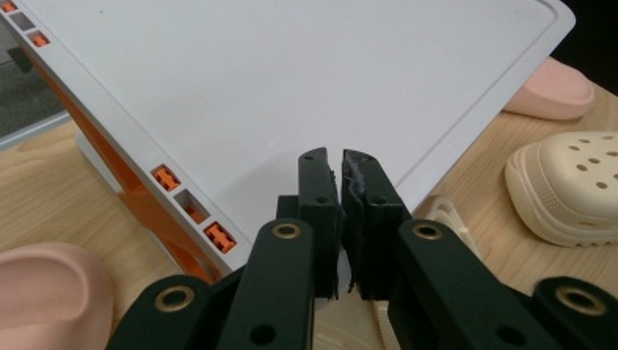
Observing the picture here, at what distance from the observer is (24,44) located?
0.133 metres

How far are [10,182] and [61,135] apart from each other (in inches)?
2.21

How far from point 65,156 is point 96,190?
49mm

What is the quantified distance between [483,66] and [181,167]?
143mm

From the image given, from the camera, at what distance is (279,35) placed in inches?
6.01

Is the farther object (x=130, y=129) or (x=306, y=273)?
(x=130, y=129)

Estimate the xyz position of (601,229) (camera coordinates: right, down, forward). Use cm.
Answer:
(25.4, 4.8, 30.0)

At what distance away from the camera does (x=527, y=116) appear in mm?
409

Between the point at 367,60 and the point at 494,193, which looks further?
the point at 494,193

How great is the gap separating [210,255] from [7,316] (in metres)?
0.212

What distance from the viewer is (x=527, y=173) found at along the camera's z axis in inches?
12.11

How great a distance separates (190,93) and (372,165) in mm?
76

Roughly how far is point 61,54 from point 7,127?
4.062 feet

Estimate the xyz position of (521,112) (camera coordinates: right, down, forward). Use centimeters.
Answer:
(25.0, -7.4, 40.3)

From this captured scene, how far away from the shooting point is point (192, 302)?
0.190ft

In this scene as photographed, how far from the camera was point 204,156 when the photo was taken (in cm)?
11.5

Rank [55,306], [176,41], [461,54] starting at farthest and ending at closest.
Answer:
[55,306] > [461,54] > [176,41]

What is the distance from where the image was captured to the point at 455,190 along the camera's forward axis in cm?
33.5

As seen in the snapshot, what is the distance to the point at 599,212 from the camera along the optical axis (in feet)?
0.914

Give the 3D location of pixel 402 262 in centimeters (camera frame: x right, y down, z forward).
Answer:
(1.9, 1.8, 7.1)

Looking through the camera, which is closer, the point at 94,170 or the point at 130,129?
the point at 130,129

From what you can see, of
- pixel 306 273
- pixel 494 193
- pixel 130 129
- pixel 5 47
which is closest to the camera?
pixel 306 273

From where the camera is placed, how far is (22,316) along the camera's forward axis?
21.3cm
